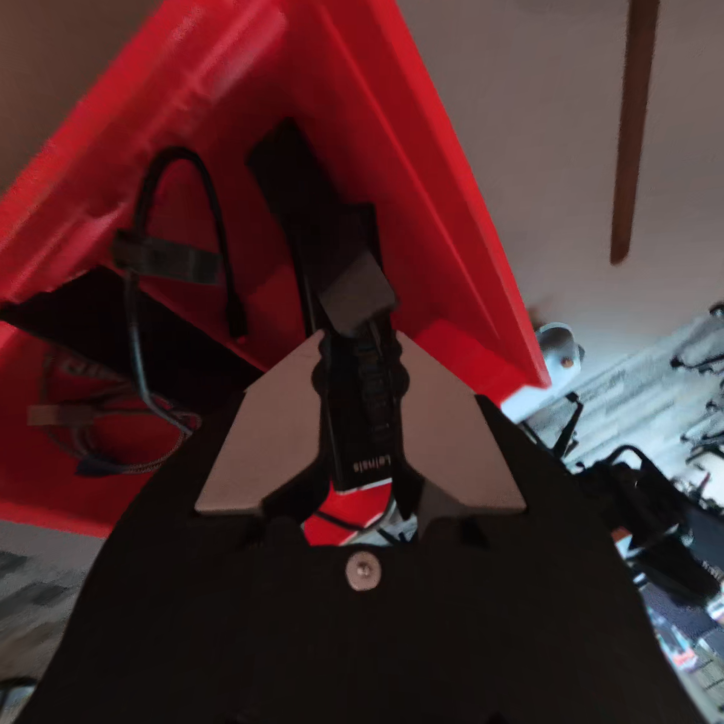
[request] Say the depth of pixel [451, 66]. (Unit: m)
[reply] 0.168 m
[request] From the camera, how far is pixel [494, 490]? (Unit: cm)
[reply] 6.7 cm
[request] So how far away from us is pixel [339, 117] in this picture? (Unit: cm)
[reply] 12.9 cm
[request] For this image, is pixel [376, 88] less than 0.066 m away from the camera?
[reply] No
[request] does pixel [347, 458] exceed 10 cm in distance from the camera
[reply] Yes
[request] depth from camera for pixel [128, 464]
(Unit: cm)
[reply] 22.3 cm
